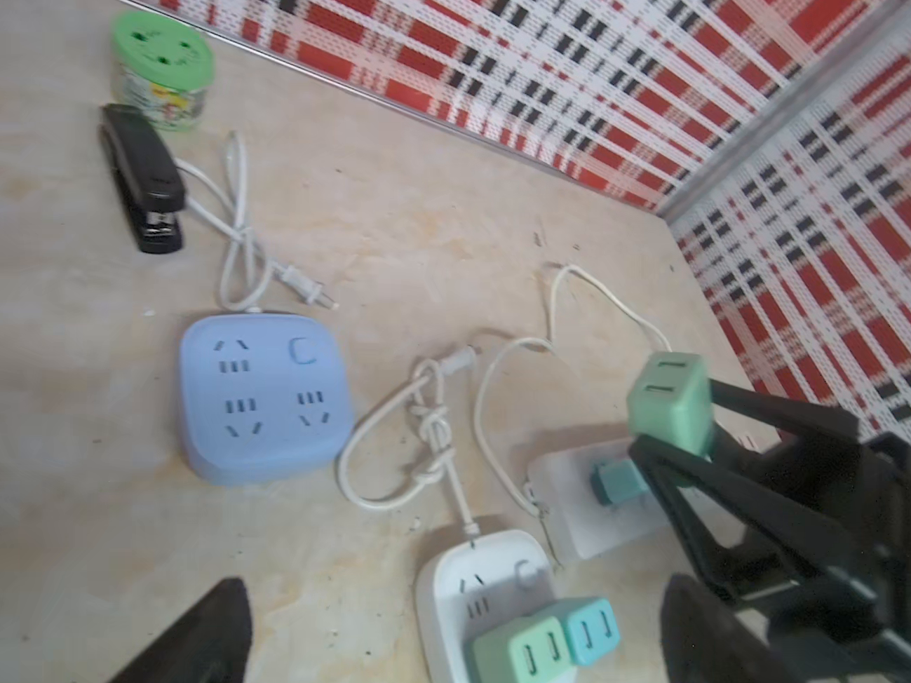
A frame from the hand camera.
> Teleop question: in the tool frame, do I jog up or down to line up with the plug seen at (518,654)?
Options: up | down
down
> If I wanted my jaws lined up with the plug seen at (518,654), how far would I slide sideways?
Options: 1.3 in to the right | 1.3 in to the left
1.3 in to the right
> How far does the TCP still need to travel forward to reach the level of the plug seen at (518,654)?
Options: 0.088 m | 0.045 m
0.088 m
